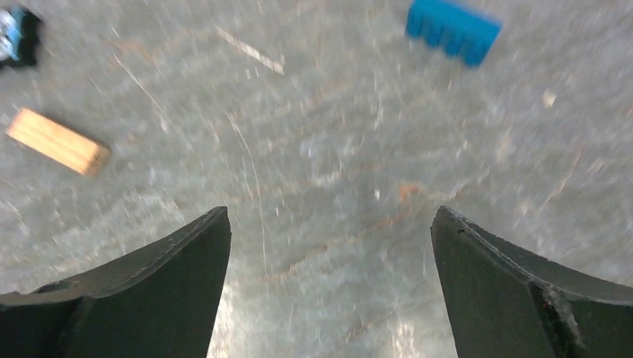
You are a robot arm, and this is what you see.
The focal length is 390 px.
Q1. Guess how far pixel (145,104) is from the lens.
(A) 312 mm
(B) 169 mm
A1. (A)

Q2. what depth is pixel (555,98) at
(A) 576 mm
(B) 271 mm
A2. (B)

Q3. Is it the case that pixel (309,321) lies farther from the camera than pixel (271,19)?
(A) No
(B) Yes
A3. (A)

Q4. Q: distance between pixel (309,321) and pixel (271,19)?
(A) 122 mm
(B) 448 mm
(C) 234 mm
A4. (C)

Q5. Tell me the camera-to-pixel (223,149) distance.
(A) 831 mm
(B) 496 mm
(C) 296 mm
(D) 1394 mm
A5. (C)

